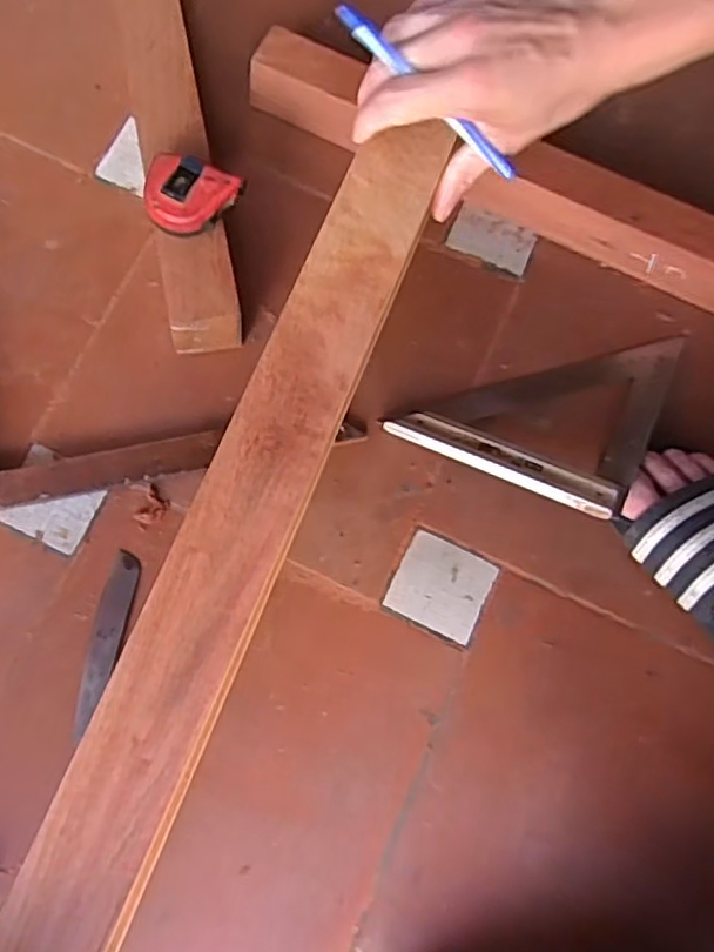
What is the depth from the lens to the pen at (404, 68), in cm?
42.0
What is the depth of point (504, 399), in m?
0.554
